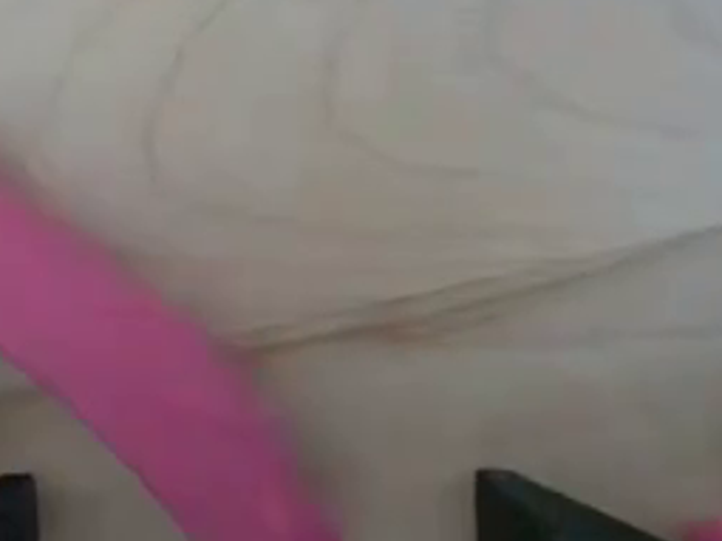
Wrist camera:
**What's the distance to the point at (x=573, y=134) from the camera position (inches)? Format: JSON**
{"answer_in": 3.7}

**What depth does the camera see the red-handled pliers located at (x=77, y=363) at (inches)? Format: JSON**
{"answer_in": 3.3}

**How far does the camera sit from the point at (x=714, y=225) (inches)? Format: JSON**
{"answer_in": 3.9}

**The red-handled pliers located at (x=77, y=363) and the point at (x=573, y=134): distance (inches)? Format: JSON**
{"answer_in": 2.1}

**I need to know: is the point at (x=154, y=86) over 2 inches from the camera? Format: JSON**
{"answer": true}

